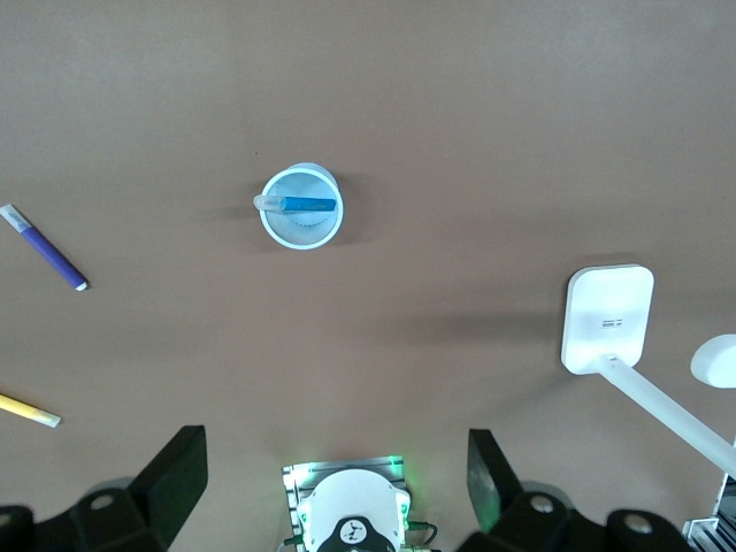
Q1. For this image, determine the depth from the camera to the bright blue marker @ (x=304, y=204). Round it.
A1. Approximately 52 centimetres.

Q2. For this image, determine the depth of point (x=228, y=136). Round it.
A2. Approximately 55 centimetres.

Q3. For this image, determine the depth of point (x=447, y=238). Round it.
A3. Approximately 61 centimetres.

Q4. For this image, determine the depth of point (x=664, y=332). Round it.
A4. Approximately 68 centimetres.

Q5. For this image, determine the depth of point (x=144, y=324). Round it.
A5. Approximately 62 centimetres.

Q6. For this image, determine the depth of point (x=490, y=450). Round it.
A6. Approximately 13 centimetres.

